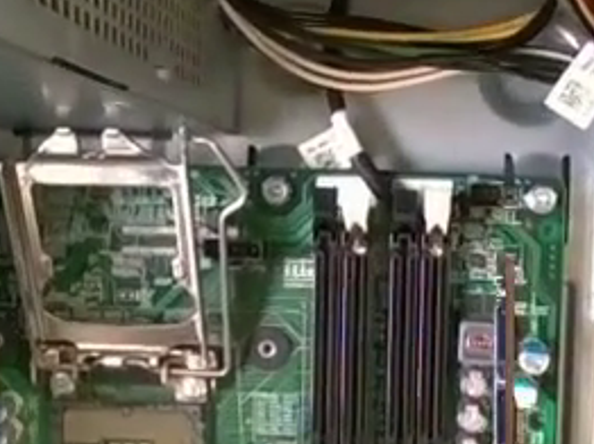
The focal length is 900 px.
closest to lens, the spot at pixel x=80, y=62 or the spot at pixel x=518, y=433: spot at pixel x=80, y=62
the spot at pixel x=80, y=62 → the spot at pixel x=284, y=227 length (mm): 108
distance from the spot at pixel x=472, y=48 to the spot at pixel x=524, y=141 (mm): 30
